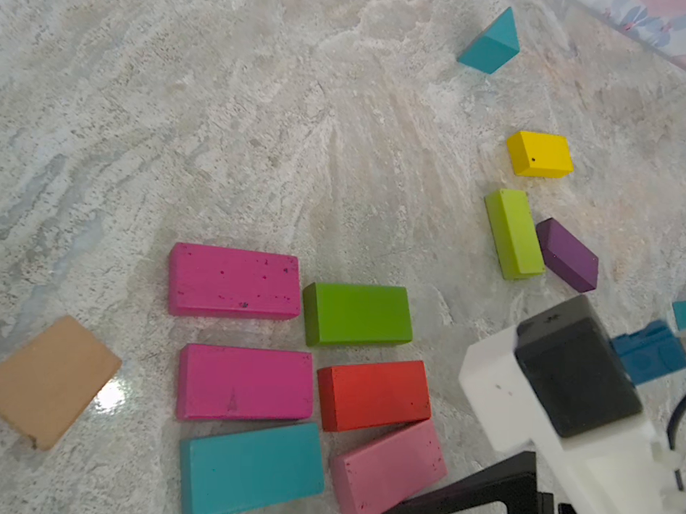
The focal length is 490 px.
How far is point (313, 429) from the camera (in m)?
0.23
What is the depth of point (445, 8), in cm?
39.6
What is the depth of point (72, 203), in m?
0.21
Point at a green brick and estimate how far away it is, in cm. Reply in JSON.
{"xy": [352, 313], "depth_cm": 25.4}
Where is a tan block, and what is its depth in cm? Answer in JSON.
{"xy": [43, 385], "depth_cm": 16.4}
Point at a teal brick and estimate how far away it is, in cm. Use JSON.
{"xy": [245, 470], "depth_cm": 20.6}
